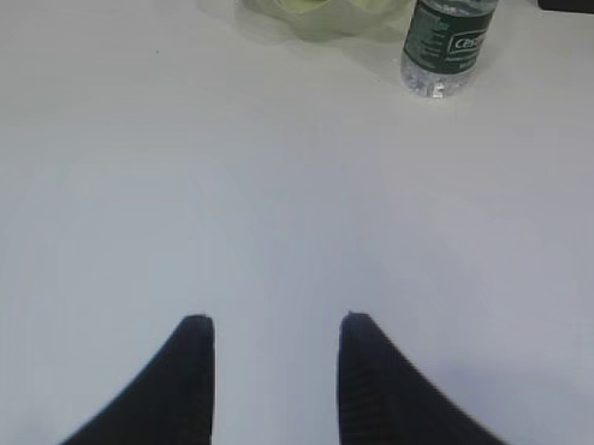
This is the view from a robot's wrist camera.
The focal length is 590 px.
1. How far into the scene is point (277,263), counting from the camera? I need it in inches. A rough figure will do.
That's 15 inches.
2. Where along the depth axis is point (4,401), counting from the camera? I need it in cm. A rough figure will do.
Maybe 33 centimetres.
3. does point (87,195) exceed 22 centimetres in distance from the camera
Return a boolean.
True
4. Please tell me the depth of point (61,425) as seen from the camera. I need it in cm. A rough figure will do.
It's about 32 centimetres away.
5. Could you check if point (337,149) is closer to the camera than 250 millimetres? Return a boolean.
False
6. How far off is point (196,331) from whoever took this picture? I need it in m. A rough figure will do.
Approximately 0.11 metres.
